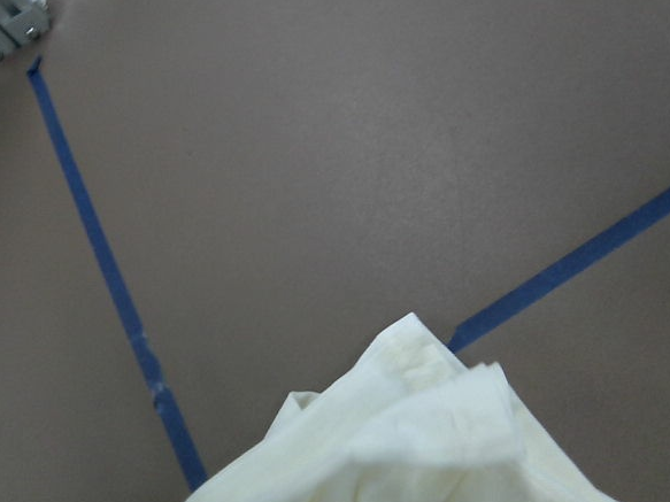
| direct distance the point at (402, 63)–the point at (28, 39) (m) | 0.30 |
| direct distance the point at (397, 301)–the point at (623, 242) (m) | 0.11 |
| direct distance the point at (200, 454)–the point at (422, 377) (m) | 0.11 |
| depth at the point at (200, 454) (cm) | 25 |
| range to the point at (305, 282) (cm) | 27 |
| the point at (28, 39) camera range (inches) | 16 |
